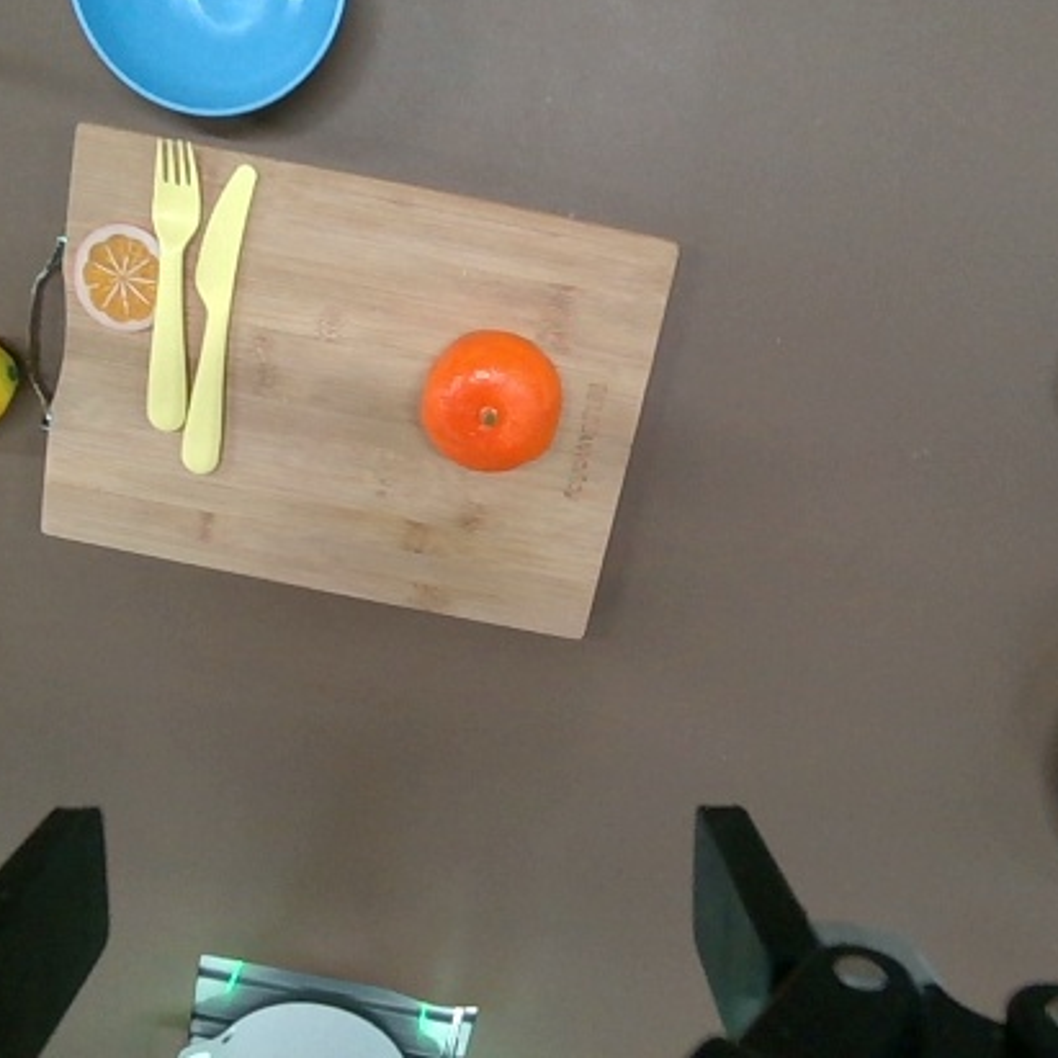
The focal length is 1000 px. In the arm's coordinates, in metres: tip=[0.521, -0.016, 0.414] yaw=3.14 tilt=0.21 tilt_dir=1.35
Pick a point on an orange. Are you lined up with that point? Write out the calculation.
Orange: pixel (490, 415)
Spot straight below the gripper: (475, 373)
Gap right in the image ≈ 0.007 m
Gap up in the image ≈ -0.021 m
Image right, in the arm's axes = (cos(yaw), sin(yaw)) = (cos(3.14), sin(3.14)) = (-1.000, 0.002)
Image up, in the arm's axes = (-sin(yaw), cos(yaw)) = (-0.002, -1.000)
Move = gap right · image right + gap up · image up = 0.007 · (-1.000, 0.002) + (-0.021) · (-0.002, -1.000) = (-0.007, 0.021) m
Goal = tip + move = (0.521, -0.016) + (-0.007, 0.021) = (0.514, 0.005) m
Length of the move = √((-0.007)² + 0.021²) = 0.022 m
Lined up (within 0.02 m)? 0.022 ≥ 0.02, so no
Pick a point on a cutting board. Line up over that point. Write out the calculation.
Cutting board: pixel (335, 498)
Spot straight below the gripper: (475, 373)
Gap right in the image ≈ -0.084 m
Gap up in the image ≈ -0.084 m
Image right, in the arm's axes = (cos(yaw), sin(yaw)) = (cos(3.14), sin(3.14)) = (-1.000, 0.002)
Image up, in the arm's axes = (-sin(yaw), cos(yaw)) = (-0.002, -1.000)
Move = gap right · image right + gap up · image up = -0.084 · (-1.000, 0.002) + (-0.084) · (-0.002, -1.000) = (0.084, 0.084) m
Goal = tip + move = (0.521, -0.016) + (0.084, 0.084) = (0.605, 0.068) m
Length of the move = √(0.084² + 0.084²) = 0.119 m
Lined up before the move (within 0.02 m)? 0.119 ≥ 0.02, so no
